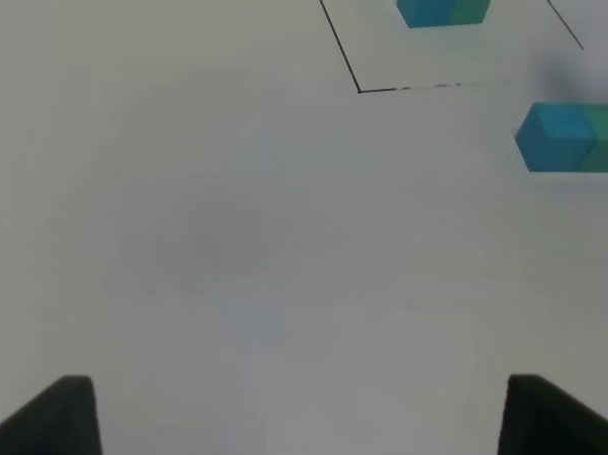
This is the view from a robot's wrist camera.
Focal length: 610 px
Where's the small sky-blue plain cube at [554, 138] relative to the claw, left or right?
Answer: right
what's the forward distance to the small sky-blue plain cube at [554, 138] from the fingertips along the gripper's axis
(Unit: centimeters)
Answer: 37 cm
